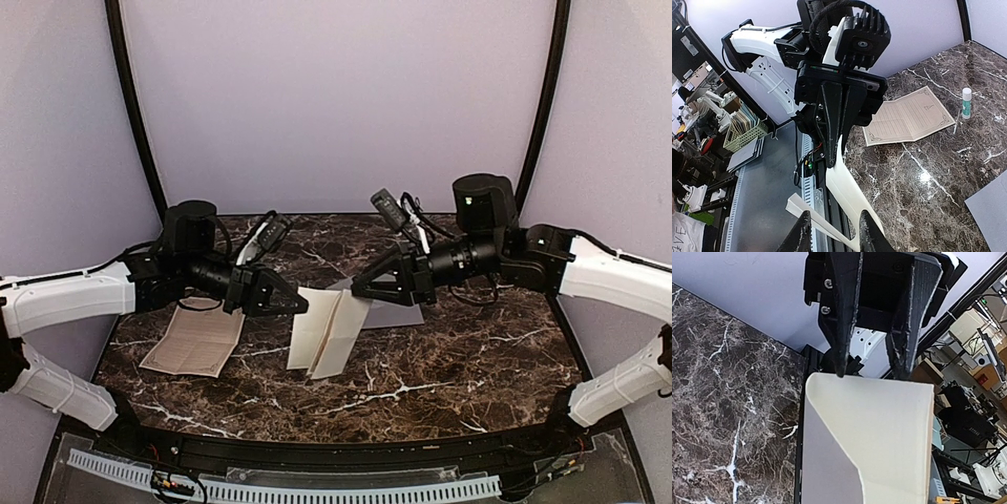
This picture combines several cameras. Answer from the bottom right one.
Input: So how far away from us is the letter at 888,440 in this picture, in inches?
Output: roughly 4.6 in
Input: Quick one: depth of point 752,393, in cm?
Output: roughly 48.6 cm
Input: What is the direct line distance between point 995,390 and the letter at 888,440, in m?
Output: roughly 5.417 m
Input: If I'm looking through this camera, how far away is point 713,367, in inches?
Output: roughly 18.3 in
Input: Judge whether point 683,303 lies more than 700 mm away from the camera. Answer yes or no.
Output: no
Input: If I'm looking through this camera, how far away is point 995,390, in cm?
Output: roughly 450.5 cm
